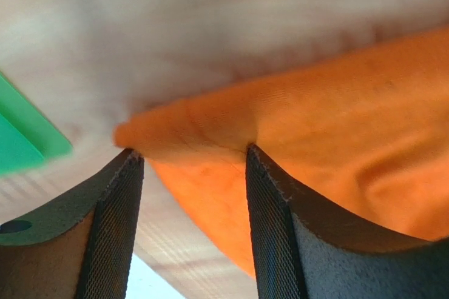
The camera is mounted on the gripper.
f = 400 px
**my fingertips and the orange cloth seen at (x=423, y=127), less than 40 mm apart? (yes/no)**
No.

